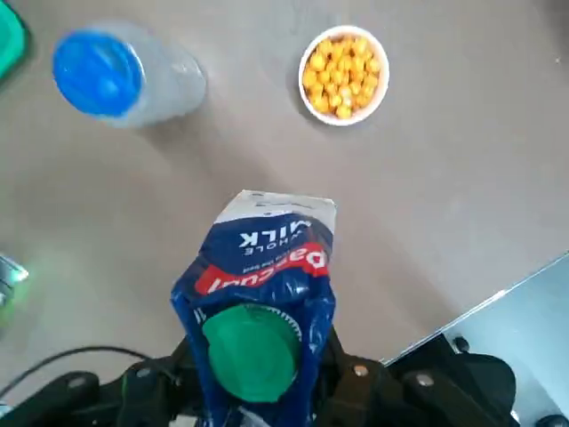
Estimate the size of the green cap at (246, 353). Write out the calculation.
Physical size ≈ 2.6 cm
Edges: (209, 353), (299, 353)
Size in the image = 299 - 209 = 90 px
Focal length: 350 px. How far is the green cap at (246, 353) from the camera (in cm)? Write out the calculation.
Distance from the camera = focal length · physical size / size in the image = 350 · 2.6 / 90 = 10.1 cm
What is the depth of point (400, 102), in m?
0.51
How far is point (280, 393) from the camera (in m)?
0.10
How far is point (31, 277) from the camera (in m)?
0.59
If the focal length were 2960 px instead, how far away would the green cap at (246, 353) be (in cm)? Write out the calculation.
Distance from the camera = focal length · physical size / size in the image = 2960 · 2.6 / 90 = 85.5 cm
